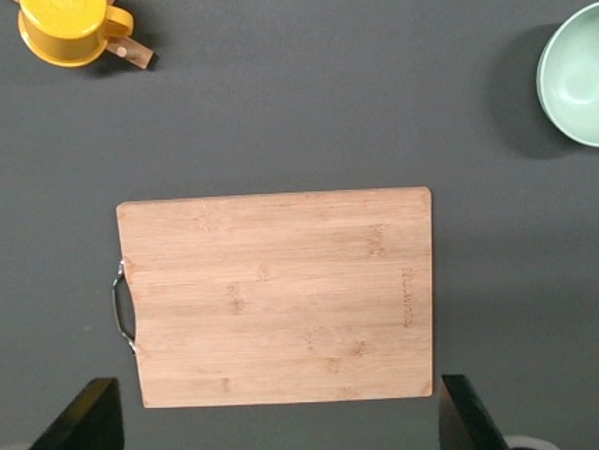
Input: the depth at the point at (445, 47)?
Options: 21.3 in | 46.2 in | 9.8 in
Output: 21.3 in
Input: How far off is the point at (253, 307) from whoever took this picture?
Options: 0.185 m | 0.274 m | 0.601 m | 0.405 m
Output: 0.601 m
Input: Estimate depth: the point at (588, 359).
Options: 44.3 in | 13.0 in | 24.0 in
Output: 24.0 in
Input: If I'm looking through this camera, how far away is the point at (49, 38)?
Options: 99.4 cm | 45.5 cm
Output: 45.5 cm
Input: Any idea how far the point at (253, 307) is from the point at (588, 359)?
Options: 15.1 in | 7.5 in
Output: 15.1 in
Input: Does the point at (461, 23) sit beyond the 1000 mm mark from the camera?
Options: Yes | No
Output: No
